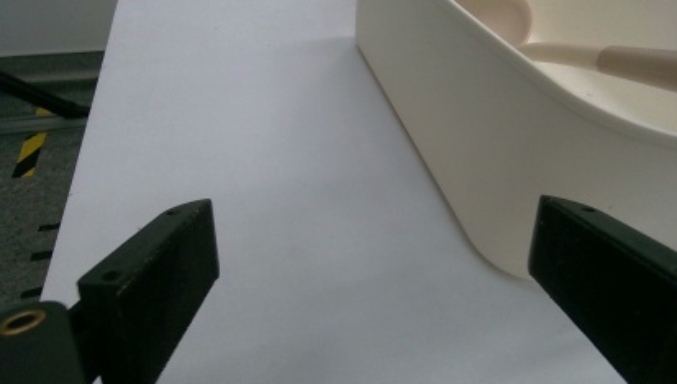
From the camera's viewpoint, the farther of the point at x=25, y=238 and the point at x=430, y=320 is the point at x=25, y=238.
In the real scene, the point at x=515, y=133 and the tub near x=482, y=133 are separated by 0.02 m, point to point.
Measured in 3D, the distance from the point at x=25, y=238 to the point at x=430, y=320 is 1.05 m.
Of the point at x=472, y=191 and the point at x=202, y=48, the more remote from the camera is the point at x=202, y=48.
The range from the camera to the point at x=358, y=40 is 0.30 m.
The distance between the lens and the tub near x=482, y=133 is 0.15 m.
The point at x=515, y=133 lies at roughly 0.13 m from the camera.
